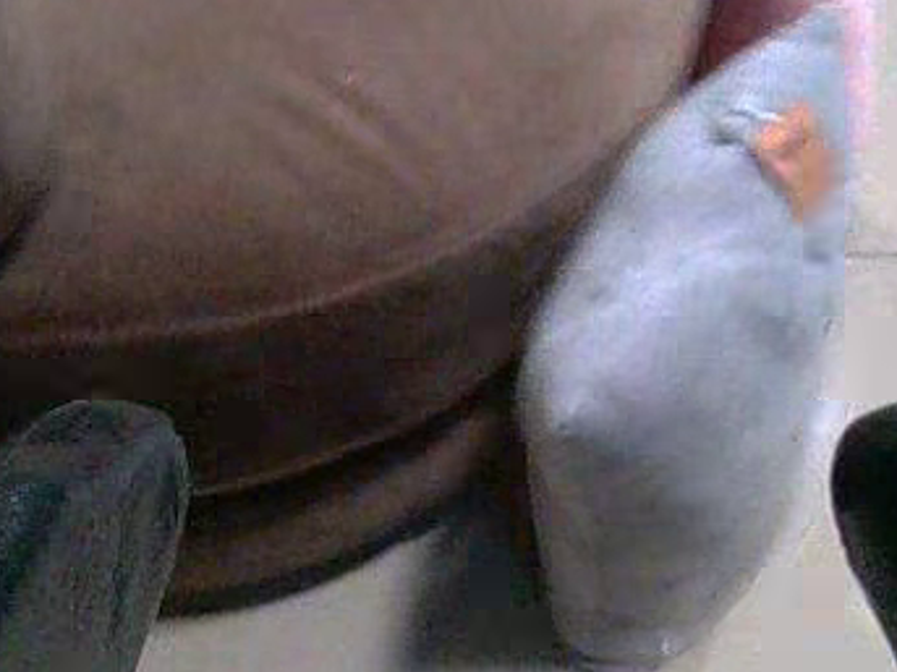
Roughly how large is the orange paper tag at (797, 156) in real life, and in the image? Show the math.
Actual size ≈ 4.6 cm
Endpoints: (774, 121), (825, 197)
Apparent size = √((825 − 774)² + (197 − 121)²) = 92 px
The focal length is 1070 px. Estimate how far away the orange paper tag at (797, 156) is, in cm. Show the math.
Distance = focal length × actual size / apparent size = 1070 × 4.6 / 92 = 53.5 cm
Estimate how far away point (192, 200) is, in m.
0.487
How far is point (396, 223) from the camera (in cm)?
49.9
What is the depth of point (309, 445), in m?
0.588
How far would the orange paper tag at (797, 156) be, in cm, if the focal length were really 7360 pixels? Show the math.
Distance = focal length × actual size / apparent size = 7360 × 4.6 / 92 = 368.0 cm
